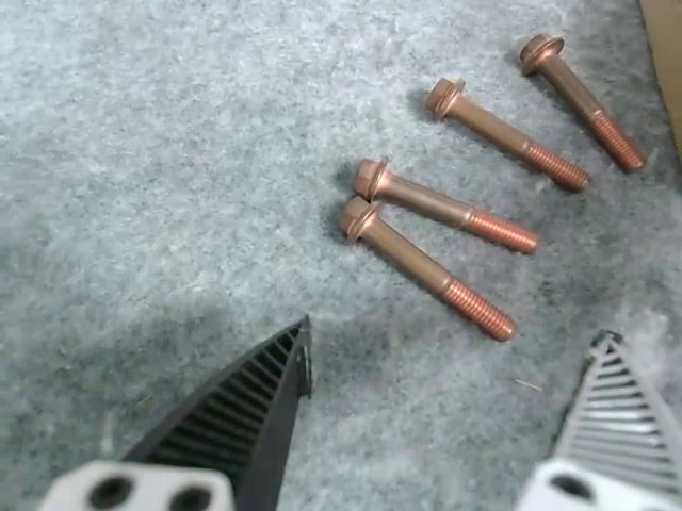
Question: Depth to point (x=21, y=295), please. Answer in cm.
Answer: Somewhere near 17.9 cm.

Question: What's the depth to point (x=359, y=127)? Answer in cm.
Answer: 22.1 cm, roughly.

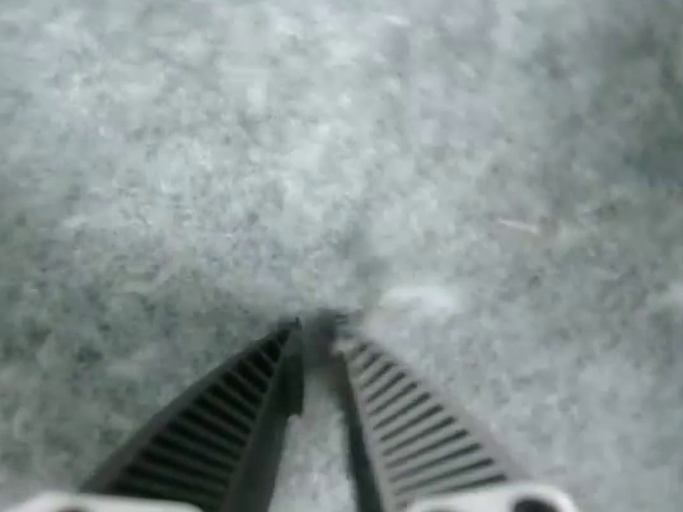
Question: Depth to point (x=588, y=219), please. Answer in cm.
Answer: Somewhere near 12.9 cm.

Question: What's the depth to point (x=618, y=113)? Answer in cm.
Answer: 12.9 cm, roughly.

